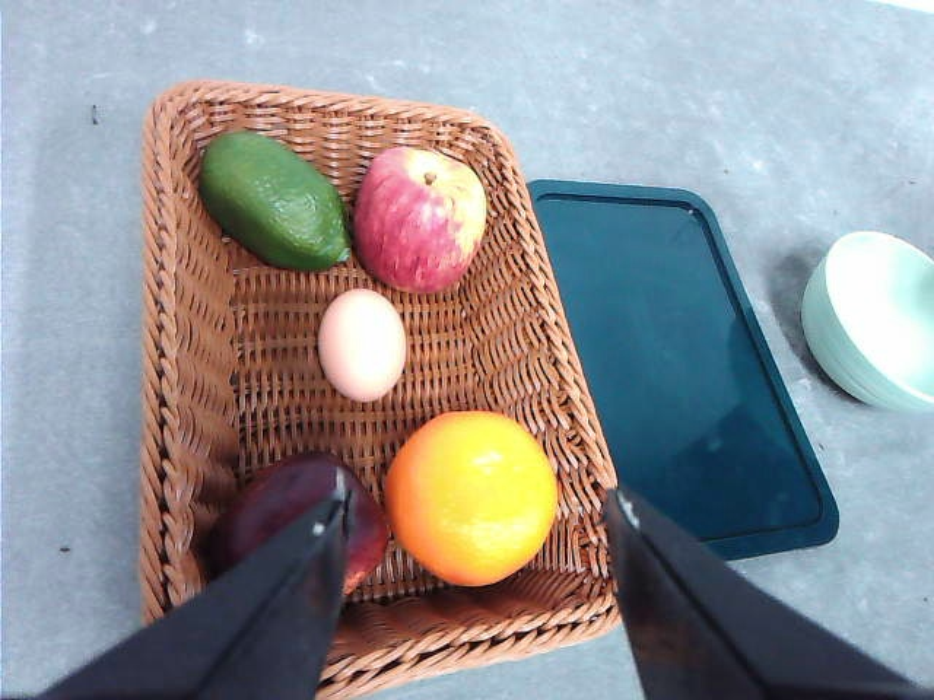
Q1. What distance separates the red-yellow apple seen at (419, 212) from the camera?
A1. 12.9 in

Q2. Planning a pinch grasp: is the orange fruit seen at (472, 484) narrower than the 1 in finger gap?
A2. No

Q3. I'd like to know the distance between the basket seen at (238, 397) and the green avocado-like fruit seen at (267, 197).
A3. 3.9 in

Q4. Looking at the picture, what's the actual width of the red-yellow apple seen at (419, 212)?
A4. 2.6 in

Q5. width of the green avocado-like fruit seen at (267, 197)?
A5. 2.1 in

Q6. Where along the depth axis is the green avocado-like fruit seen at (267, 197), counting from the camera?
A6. 12.8 in

